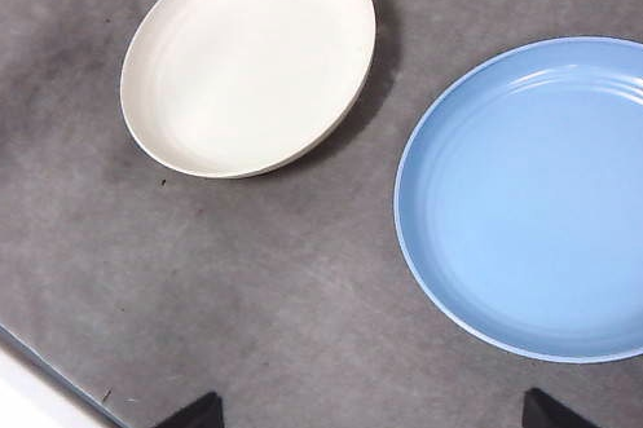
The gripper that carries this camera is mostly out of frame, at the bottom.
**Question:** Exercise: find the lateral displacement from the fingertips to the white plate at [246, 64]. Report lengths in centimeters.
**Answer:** 9.6 to the left

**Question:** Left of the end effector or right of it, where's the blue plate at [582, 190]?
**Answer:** right

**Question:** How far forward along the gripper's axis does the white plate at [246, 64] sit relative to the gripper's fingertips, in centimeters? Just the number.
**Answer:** 36.8

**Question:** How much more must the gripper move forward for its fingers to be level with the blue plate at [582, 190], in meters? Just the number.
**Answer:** 0.237

